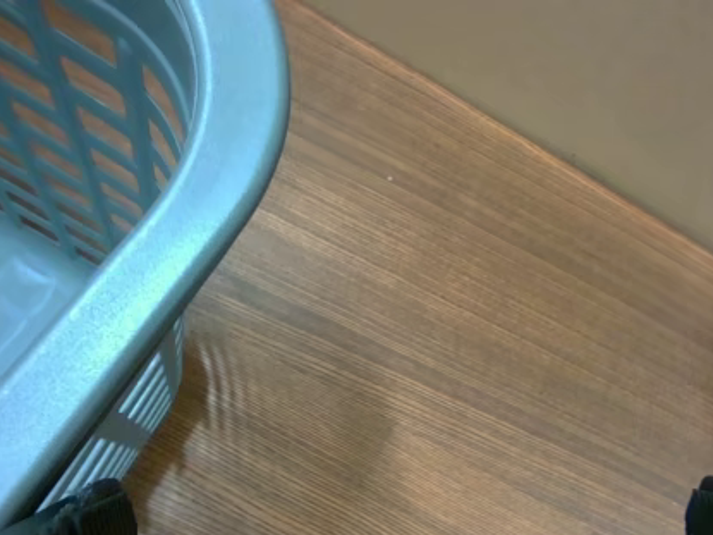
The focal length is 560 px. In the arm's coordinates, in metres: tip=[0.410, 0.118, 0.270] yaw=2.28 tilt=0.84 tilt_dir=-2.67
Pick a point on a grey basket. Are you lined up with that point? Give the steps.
Grey basket: at (6, 205)
Spot straight below the gripper: (298, 514)
Error right in the image ≈ -0.184 m
Error up in the image ≈ 0.165 m
Image right, in the arm's axes = (cos(yaw), sin(yaw)) = (cos(2.28), sin(2.28)) = (-0.651, 0.759)
Image up, in the arm's axes = (-sin(yaw), cos(yaw)) = (-0.759, -0.651)
Move = error right × image right + error up × image up = -0.184 × (-0.651, 0.759) + 0.165 × (-0.759, -0.651) = (-0.005, -0.247) m
New position = tip + move = (0.410, 0.118) + (-0.005, -0.247) = (0.405, -0.129) m
Distance to move = √((-0.005)² + (-0.247)²) = 0.247 m
Lined up (within 0.02 m)? 0.247 ≥ 0.02, so no
